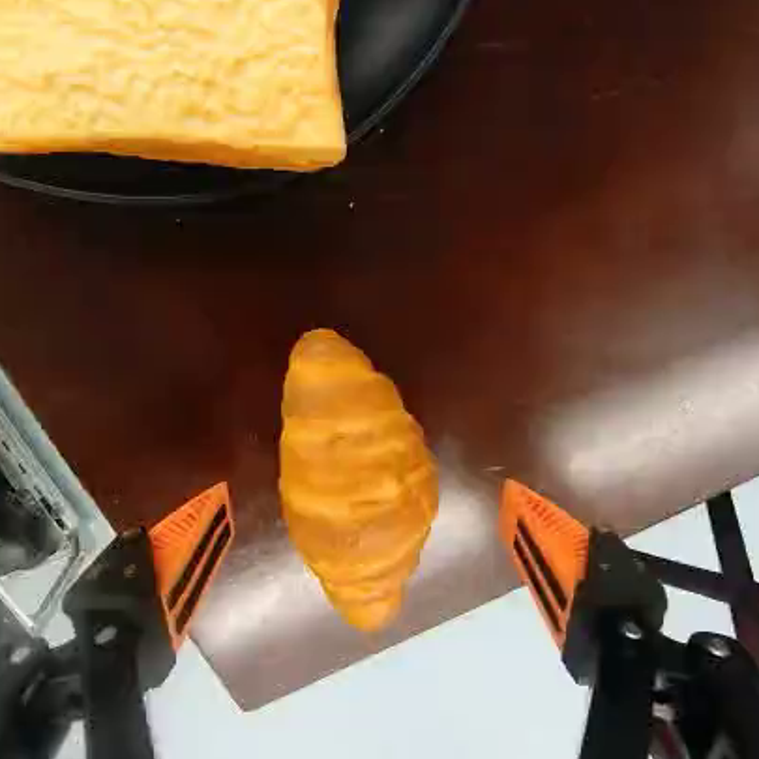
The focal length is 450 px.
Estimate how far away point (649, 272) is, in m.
0.213
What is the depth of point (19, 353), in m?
0.168
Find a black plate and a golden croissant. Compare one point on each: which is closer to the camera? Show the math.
Black plate: at (405, 0), depth ≈ 14.8 cm
Golden croissant: at (358, 469), depth ≈ 16.9 cm
Compare the depths: 14.8 < 16.9
Answer: black plate
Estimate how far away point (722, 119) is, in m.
0.197
